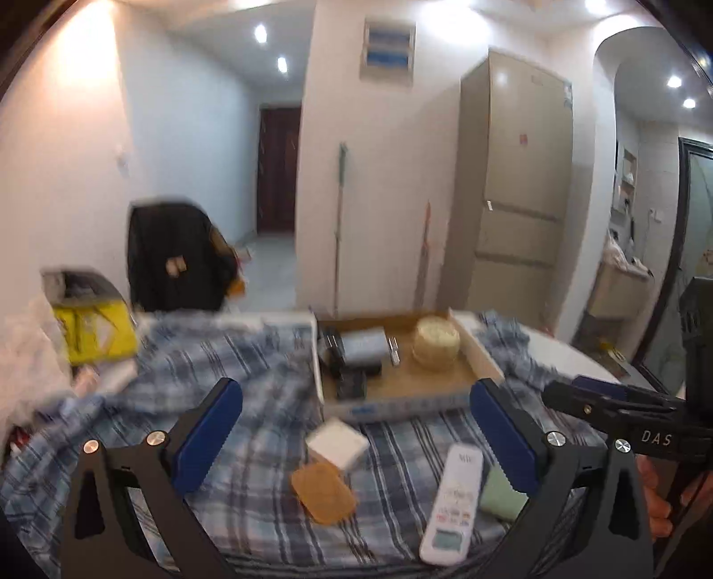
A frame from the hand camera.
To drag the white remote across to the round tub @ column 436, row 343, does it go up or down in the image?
Up.
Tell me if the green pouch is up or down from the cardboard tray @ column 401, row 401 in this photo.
Down.
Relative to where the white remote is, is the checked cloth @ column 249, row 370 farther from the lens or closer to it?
Farther.
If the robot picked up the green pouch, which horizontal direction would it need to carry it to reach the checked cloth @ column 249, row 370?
Left.
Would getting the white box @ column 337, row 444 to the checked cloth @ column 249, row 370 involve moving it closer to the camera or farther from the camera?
Farther.
